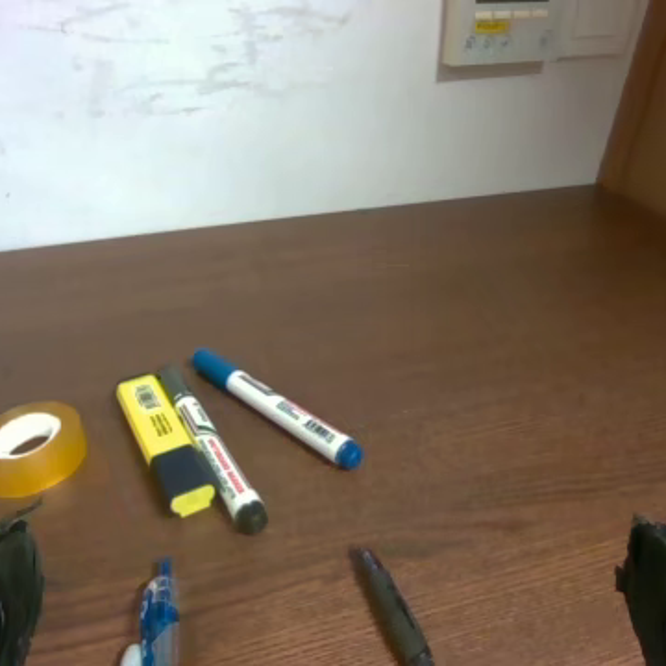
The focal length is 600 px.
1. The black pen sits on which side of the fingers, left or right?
Right
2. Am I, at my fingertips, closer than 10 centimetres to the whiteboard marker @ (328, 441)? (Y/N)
N
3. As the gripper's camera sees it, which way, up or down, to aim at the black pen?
Down
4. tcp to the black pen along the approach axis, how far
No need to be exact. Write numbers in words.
Ten centimetres
